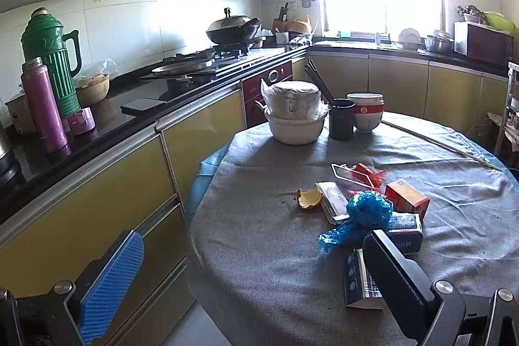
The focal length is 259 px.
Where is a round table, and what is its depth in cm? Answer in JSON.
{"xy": [286, 273], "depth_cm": 35.3}
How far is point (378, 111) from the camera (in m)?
0.69
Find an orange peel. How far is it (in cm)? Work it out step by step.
Location: (309, 198)
Endpoints: (296, 200), (321, 196)
Apparent span = √((321 - 296)² + (200 - 196)²) = 25 px
Real span ≈ 4.9 cm
Depth = focal length × real span / apparent span = 259 × 4.9 / 25 = 50.8 cm
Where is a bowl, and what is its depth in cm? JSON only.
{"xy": [296, 118], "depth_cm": 66.4}
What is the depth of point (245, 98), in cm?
98.8
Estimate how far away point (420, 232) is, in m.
0.32
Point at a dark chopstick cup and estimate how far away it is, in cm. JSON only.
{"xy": [341, 119], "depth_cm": 69.2}
